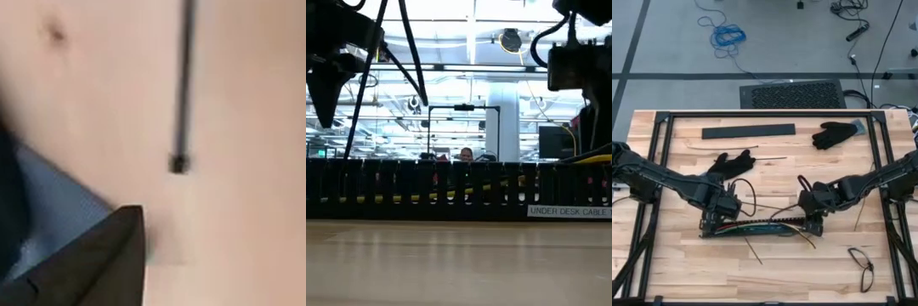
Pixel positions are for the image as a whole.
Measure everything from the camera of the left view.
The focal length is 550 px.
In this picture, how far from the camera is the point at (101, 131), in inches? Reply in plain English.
Measured from the camera, the point at (101, 131) is 8.6 inches away.
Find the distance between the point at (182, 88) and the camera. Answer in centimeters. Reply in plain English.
The point at (182, 88) has a depth from the camera of 20.2 centimeters.
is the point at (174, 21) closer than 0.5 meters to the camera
Yes
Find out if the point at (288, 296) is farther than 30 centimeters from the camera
No
